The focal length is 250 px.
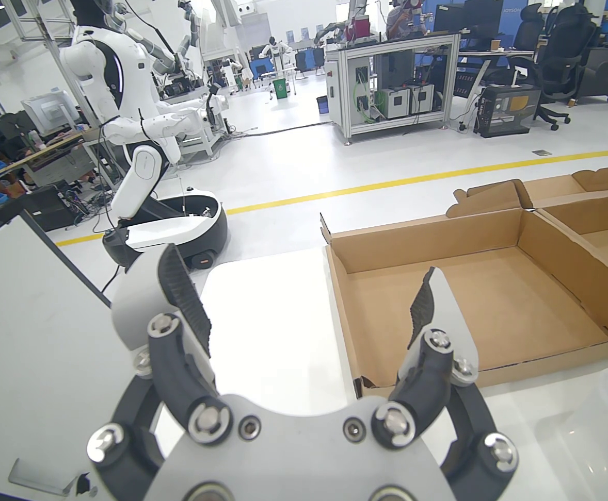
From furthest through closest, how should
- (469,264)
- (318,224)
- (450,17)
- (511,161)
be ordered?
(450,17) → (511,161) → (318,224) → (469,264)

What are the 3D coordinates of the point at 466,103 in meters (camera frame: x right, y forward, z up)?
(1.808, 2.686, 1.637)

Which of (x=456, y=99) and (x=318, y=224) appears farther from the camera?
(x=456, y=99)

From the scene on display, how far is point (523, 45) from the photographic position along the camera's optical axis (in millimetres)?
3267

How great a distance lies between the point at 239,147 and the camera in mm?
3553

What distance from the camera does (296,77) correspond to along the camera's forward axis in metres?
5.826

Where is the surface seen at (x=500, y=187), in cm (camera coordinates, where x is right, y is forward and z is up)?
(34.3, 42.2, 11.0)

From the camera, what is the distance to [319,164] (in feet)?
8.658

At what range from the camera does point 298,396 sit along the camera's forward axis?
289mm

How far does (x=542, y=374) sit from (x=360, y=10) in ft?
11.689

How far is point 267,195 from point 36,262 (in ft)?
6.526

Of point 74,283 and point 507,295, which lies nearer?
point 507,295

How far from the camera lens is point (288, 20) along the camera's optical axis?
15.811ft

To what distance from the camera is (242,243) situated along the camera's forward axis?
1.796 m

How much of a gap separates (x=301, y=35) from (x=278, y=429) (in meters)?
6.621

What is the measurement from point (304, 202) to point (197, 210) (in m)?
0.852

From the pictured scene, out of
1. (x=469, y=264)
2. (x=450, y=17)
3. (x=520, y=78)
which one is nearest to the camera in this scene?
(x=469, y=264)

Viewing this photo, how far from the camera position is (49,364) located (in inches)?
14.66

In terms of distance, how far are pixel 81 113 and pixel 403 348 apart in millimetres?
5200

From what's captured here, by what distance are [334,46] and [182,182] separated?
2.268 m

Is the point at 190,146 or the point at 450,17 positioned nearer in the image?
the point at 450,17

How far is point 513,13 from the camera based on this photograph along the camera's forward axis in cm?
343.4

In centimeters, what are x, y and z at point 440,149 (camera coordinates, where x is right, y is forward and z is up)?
(135.0, 243.2, 99.8)
